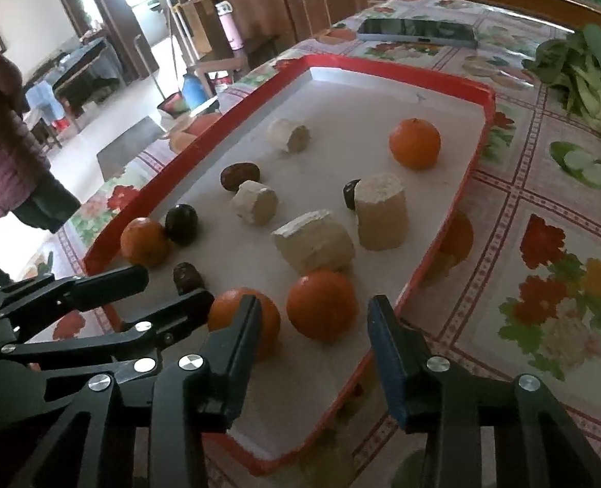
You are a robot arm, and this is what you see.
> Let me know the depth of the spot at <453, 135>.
21.3 centimeters or so.
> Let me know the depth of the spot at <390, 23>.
35.3 centimeters or so.
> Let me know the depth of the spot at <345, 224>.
19.3 centimeters or so.
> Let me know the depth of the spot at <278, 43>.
129.4 centimeters or so.
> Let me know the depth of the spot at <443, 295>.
15.4 centimeters or so.
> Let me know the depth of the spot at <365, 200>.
15.7 centimeters or so.
